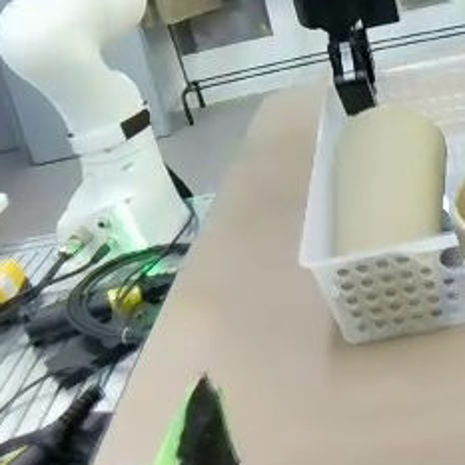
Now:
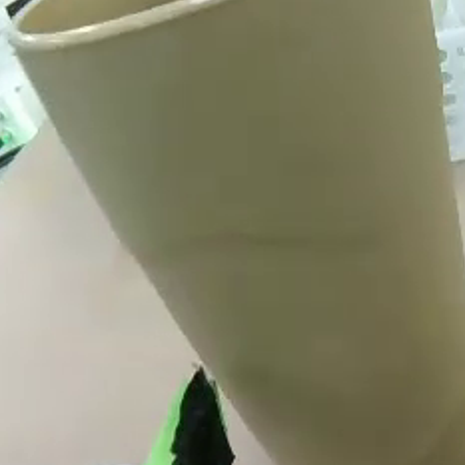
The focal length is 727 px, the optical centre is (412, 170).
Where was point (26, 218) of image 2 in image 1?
[218, 329]
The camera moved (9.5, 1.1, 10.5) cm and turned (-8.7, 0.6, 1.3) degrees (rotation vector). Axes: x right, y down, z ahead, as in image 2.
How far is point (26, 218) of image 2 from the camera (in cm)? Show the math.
Match in image 1: (218, 329)
Lens distortion: too large to triangulate
Estimated depth ~ 40.3 cm
